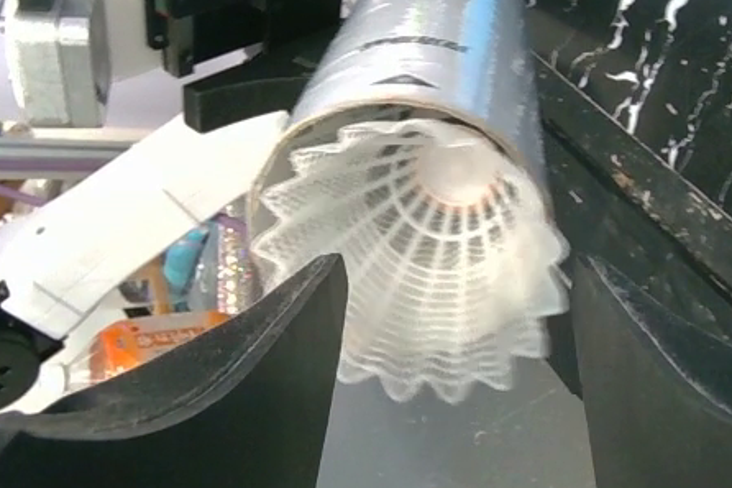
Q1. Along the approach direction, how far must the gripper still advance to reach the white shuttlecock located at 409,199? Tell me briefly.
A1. 2.1 cm along the approach axis.

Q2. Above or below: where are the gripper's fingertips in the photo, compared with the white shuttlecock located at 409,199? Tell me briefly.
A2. In the photo, the gripper's fingertips are below the white shuttlecock located at 409,199.

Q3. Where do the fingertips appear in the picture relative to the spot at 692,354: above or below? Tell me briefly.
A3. In the picture, the fingertips are above the spot at 692,354.

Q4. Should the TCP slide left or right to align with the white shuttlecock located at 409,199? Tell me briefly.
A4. Pretty sure it's left.

